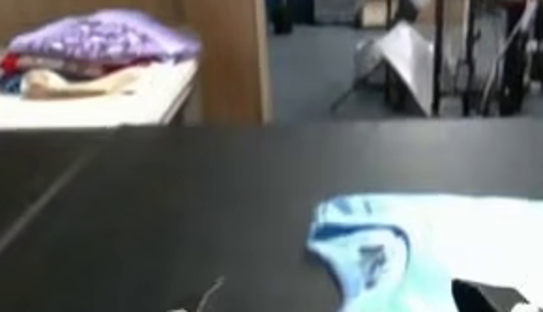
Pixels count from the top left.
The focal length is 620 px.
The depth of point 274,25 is 6.19 metres.
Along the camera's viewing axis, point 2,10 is 1.45 metres out.
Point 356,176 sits 0.58 metres from the camera.
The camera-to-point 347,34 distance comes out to 5.74 metres.
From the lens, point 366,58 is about 4.05 metres away.
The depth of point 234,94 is 1.24 metres.
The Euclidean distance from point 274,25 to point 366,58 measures 2.31 metres.
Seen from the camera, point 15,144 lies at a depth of 0.72 metres.
